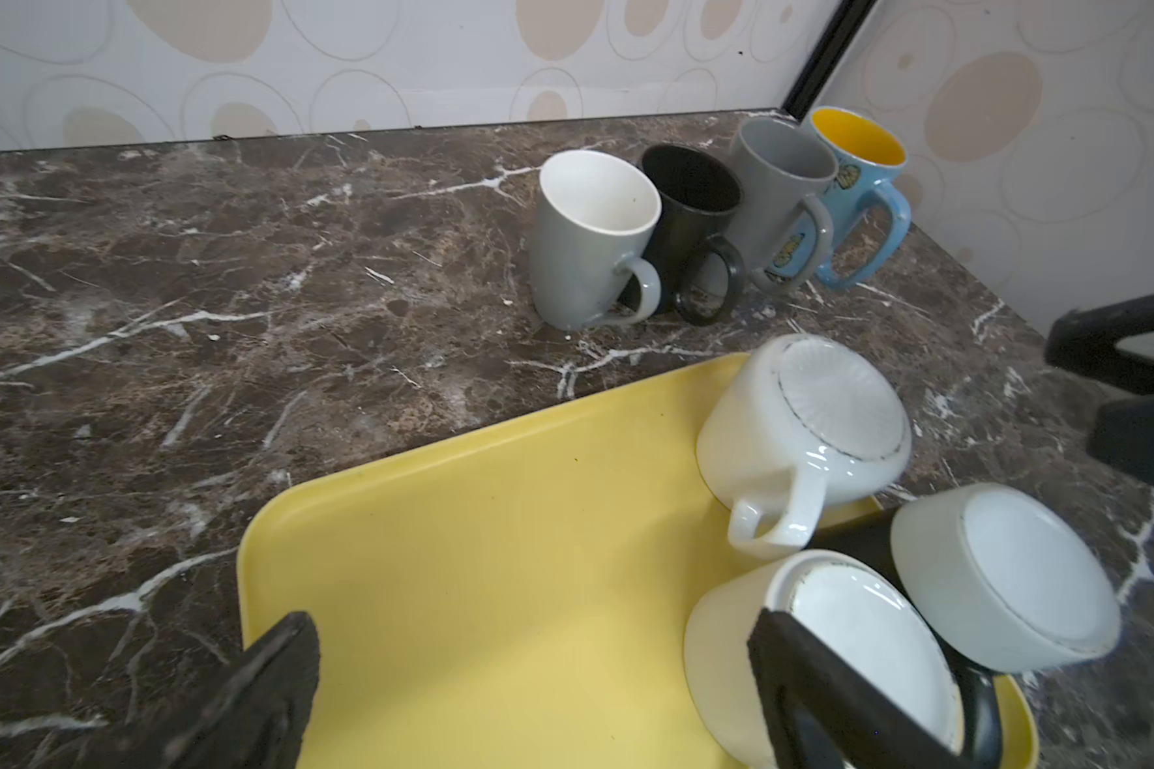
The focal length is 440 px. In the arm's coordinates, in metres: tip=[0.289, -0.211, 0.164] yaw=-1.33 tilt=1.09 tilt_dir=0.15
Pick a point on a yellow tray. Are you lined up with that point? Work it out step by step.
Yellow tray: at (501, 565)
Where the gripper would land if it went straight down: (482, 692)
Gap right in the image ≈ 0.007 m
Gap up in the image ≈ 0.057 m
Image right, in the arm's axes = (cos(yaw), sin(yaw)) = (cos(-1.33), sin(-1.33)) = (0.238, -0.971)
Image up, in the arm's axes = (-sin(yaw), cos(yaw)) = (0.971, 0.238)
Move = gap right × image right + gap up × image up = 0.007 × (0.238, -0.971) + 0.057 × (0.971, 0.238) = (0.057, 0.007) m
New position = tip + move = (0.289, -0.211) + (0.057, 0.007) = (0.346, -0.204) m
Length of the move = √(0.057² + 0.007²) = 0.057 m
Lined up (within 0.02 m)? 0.057 ≥ 0.02, so no
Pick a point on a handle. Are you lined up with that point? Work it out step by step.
Handle: at (718, 246)
Where the gripper would land if it went straight down: (482, 692)
Gap right in the image ≈ 0.148 m
Gap up in the image ≈ 0.246 m
Image right, in the arm's axes = (cos(yaw), sin(yaw)) = (cos(-1.33), sin(-1.33)) = (0.238, -0.971)
Image up, in the arm's axes = (-sin(yaw), cos(yaw)) = (0.971, 0.238)
Move = gap right × image right + gap up × image up = 0.148 × (0.238, -0.971) + 0.246 × (0.971, 0.238) = (0.274, -0.085) m
New position = tip + move = (0.289, -0.211) + (0.274, -0.085) = (0.563, -0.296) m
Length of the move = √(0.274² + (-0.085)²) = 0.287 m
Lined up (within 0.02 m)? 0.287 ≥ 0.02, so no
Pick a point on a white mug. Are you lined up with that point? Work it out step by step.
White mug: at (805, 435)
Where the gripper would land if it went straight down: (482, 692)
Gap right in the image ≈ 0.152 m
Gap up in the image ≈ 0.098 m
Image right, in the arm's axes = (cos(yaw), sin(yaw)) = (cos(-1.33), sin(-1.33)) = (0.238, -0.971)
Image up, in the arm's axes = (-sin(yaw), cos(yaw)) = (0.971, 0.238)
Move = gap right × image right + gap up × image up = 0.152 × (0.238, -0.971) + 0.098 × (0.971, 0.238) = (0.131, -0.124) m
New position = tip + move = (0.289, -0.211) + (0.131, -0.124) = (0.420, -0.335) m
Length of the move = √(0.131² + (-0.124)²) = 0.180 m
Lined up (within 0.02 m)? 0.180 ≥ 0.02, so no
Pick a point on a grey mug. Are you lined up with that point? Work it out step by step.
Grey mug: at (618, 199)
Where the gripper would land if it went straight down: (482, 692)
Gap right in the image ≈ 0.074 m
Gap up in the image ≈ 0.272 m
Image right, in the arm's axes = (cos(yaw), sin(yaw)) = (cos(-1.33), sin(-1.33)) = (0.238, -0.971)
Image up, in the arm's axes = (-sin(yaw), cos(yaw)) = (0.971, 0.238)
Move = gap right × image right + gap up × image up = 0.074 × (0.238, -0.971) + 0.272 × (0.971, 0.238) = (0.282, -0.007) m
New position = tip + move = (0.289, -0.211) + (0.282, -0.007) = (0.571, -0.218) m
Length of the move = √(0.282² + (-0.007)²) = 0.282 m
Lined up (within 0.02 m)? 0.282 ≥ 0.02, so no
